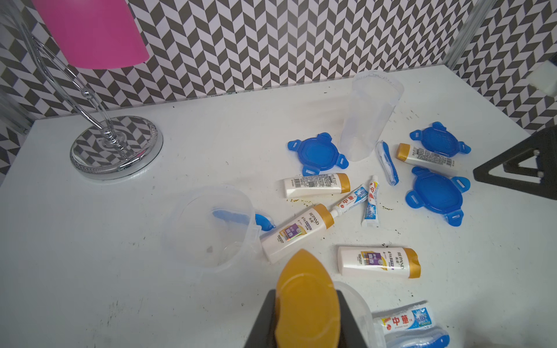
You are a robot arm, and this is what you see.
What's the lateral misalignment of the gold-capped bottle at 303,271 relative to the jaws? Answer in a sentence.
I'd say 0.3 centimetres right.

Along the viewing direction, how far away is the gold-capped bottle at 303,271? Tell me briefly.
Somewhere near 8.1 centimetres.

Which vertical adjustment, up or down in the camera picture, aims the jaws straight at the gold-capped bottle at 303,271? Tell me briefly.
Up from the camera's view.

